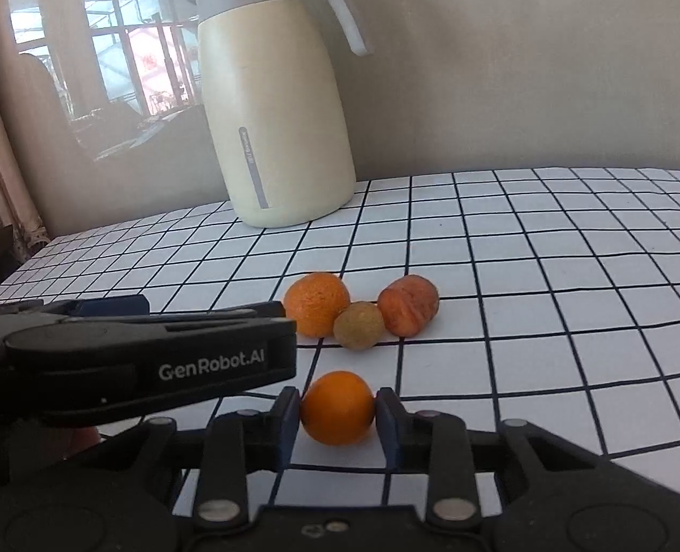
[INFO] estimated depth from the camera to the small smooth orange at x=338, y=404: 13 cm.
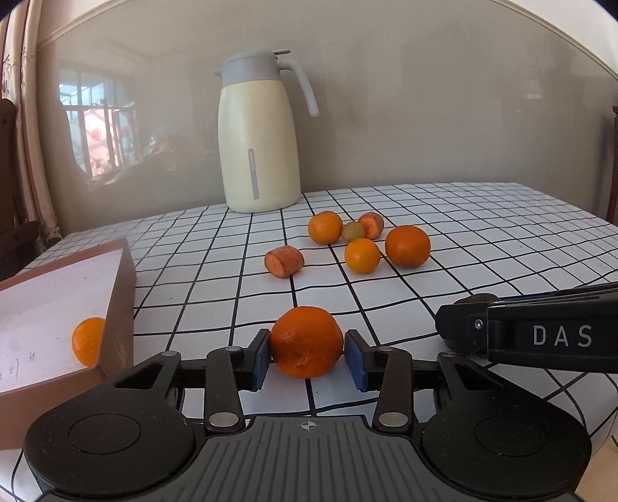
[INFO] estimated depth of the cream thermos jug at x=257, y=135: 40 cm.
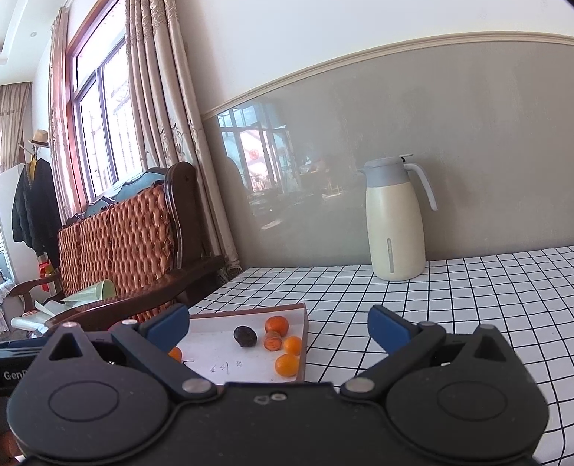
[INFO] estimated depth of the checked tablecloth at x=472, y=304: 40 cm.
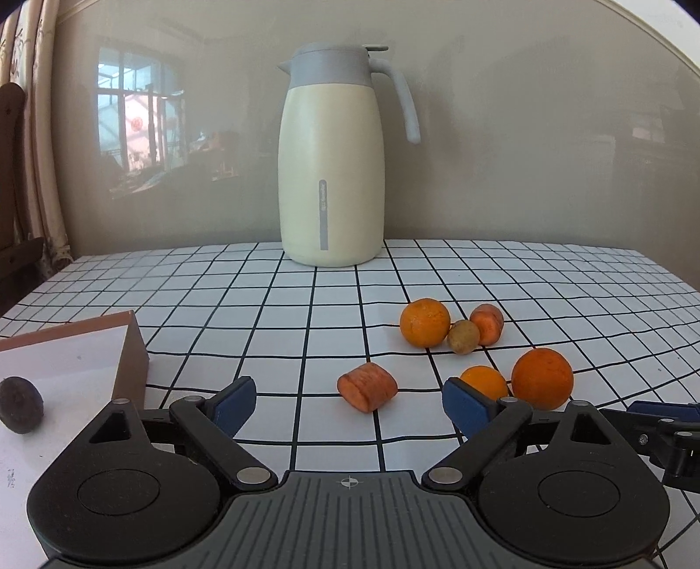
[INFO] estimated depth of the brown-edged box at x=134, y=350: 18 cm.
